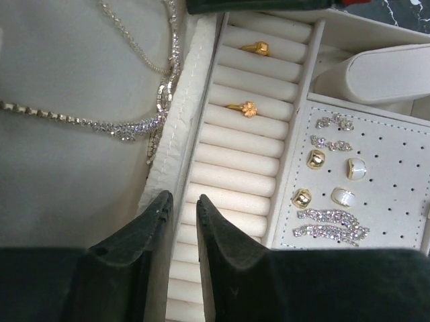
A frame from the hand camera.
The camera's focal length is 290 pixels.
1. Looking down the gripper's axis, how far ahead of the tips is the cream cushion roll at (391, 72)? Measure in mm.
~79 mm.
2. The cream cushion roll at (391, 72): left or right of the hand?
Right.
